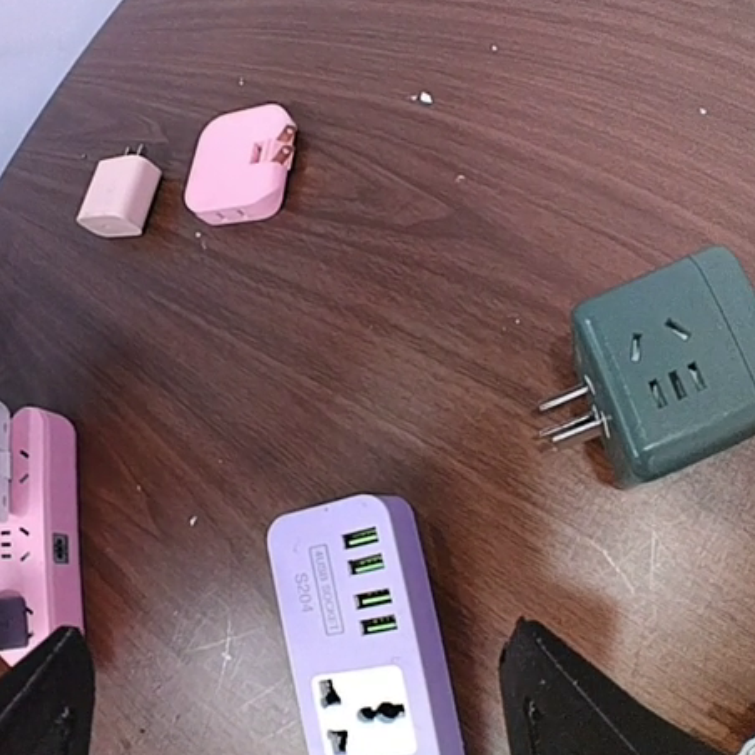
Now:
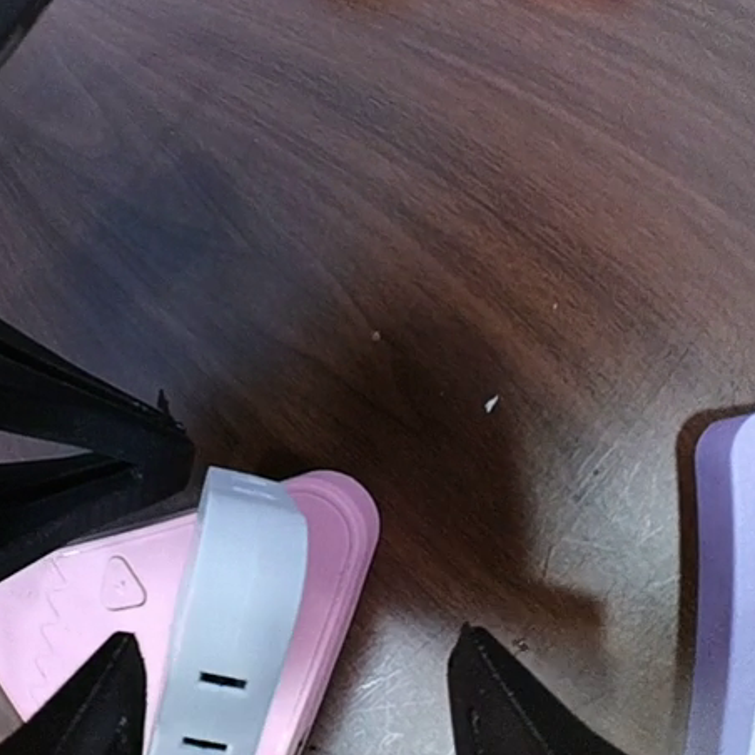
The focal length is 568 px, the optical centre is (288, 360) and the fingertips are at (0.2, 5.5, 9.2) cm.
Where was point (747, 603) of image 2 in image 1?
[289, 622]
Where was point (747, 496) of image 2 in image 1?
[277, 562]
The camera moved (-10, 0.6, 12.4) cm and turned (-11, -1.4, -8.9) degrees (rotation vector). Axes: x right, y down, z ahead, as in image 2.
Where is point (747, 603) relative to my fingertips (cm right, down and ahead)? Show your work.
Match in image 1: (289, 622)
Lens distortion: too large to triangulate
Depth: about 8.1 cm
Right of the camera: about 9.3 cm
Down from the camera: about 4.9 cm
From the fingertips = (right, down, depth) - fingertips = (9.3, 4.9, 8.1) - (0.2, 5.5, 9.2) = (9.1, -0.6, -1.1) cm
Between the fingers? no
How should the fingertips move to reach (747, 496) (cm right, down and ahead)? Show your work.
Match in image 1: (277, 562)
Lens distortion: too large to triangulate
Depth: about 8.6 cm
Right of the camera: about 9.3 cm
Down from the camera: about 2.7 cm
From the fingertips = (right, down, depth) - fingertips = (9.3, 2.7, 8.6) - (0.2, 5.5, 9.2) = (9.1, -2.8, -0.6) cm
Between the fingers? no
